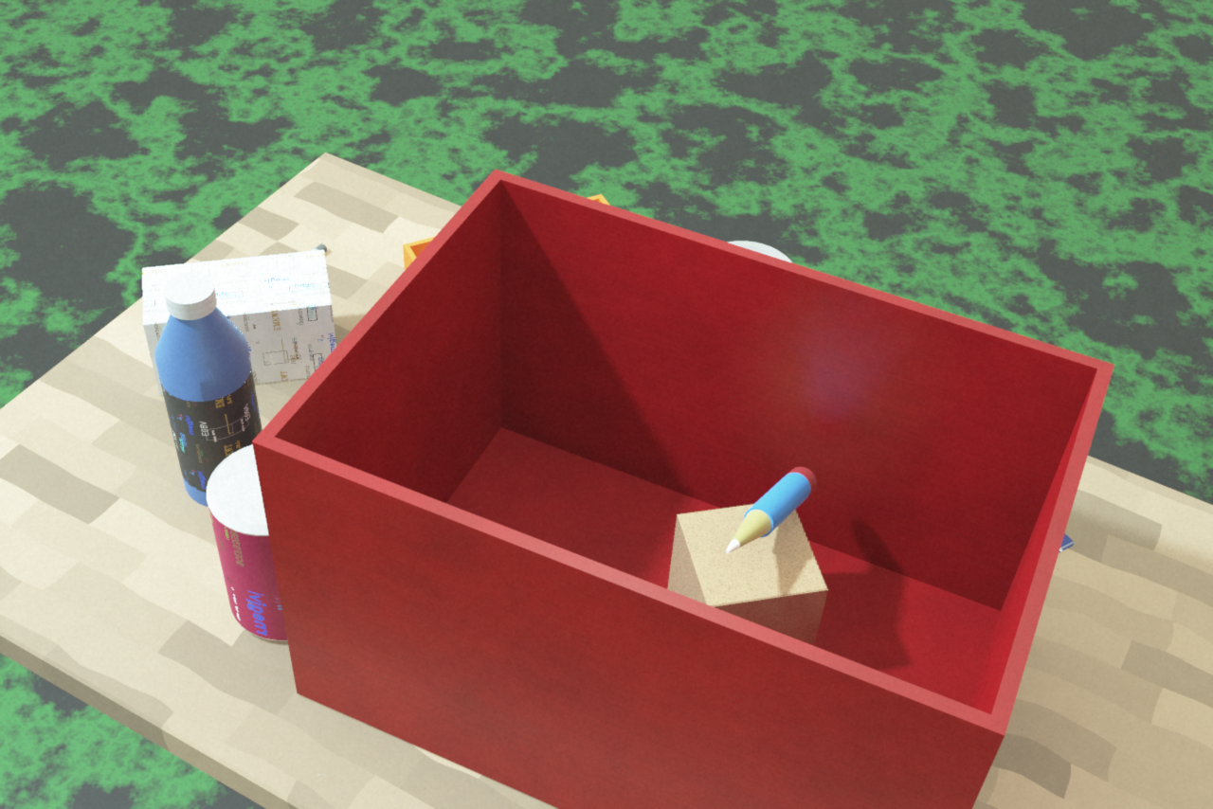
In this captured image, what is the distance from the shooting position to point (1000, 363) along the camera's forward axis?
2.654 feet

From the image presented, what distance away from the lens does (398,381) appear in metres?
0.837

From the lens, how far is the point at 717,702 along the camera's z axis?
0.689m

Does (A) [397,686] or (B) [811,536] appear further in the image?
(B) [811,536]

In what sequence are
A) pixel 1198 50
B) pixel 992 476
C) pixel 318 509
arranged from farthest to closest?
pixel 1198 50, pixel 992 476, pixel 318 509

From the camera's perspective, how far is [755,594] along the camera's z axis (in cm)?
84.1

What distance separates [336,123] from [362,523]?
1868 mm

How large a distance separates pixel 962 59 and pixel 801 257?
71.5 cm

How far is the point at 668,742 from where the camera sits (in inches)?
28.74

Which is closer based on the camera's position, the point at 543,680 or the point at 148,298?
the point at 543,680

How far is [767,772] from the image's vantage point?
2.329 feet

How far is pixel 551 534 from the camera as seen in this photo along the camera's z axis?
963mm

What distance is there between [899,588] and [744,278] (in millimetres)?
245

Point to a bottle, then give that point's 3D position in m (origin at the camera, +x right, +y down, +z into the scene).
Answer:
[205, 381], at (-0.247, -0.014, 0.889)

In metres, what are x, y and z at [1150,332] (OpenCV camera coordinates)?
(0.827, -0.110, 2.191)

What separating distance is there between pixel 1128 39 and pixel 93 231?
1.952 m

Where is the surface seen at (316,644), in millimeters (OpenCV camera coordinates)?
(-165, 137, 820)

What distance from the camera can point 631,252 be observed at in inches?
34.34
